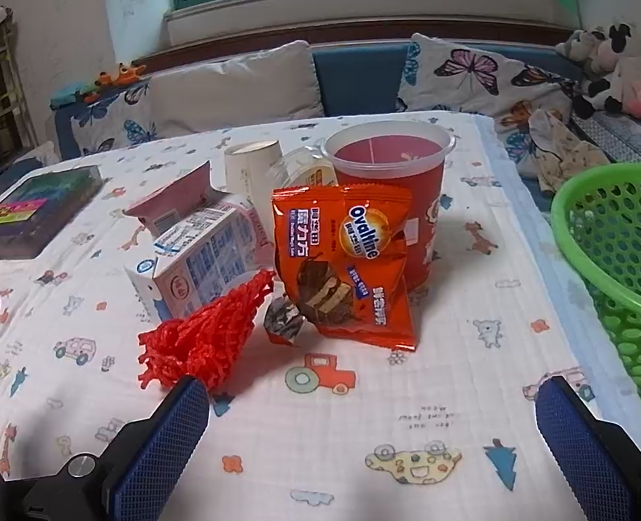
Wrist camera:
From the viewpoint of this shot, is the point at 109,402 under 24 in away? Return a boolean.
true

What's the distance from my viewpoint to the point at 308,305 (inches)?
9.8 in

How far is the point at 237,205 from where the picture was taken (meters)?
0.314 m

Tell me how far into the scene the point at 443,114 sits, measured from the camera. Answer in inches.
25.6 in

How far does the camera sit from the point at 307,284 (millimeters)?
242 mm

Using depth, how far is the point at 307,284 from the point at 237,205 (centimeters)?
10.9 cm

